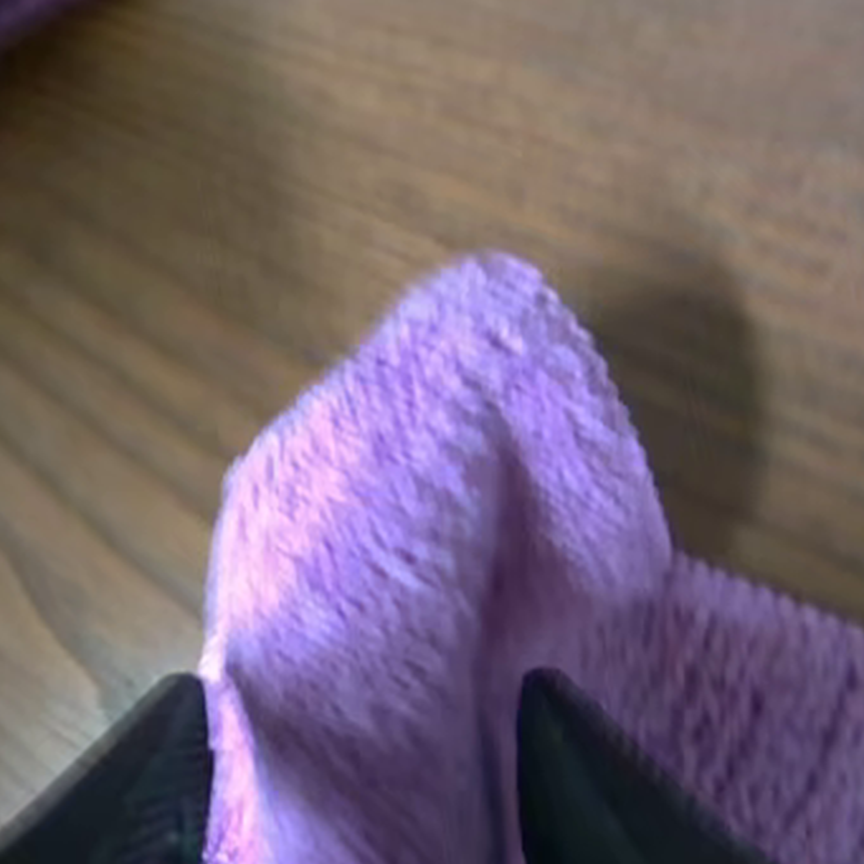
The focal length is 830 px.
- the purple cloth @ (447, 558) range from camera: 9.9 centimeters.
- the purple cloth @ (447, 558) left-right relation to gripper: Right.
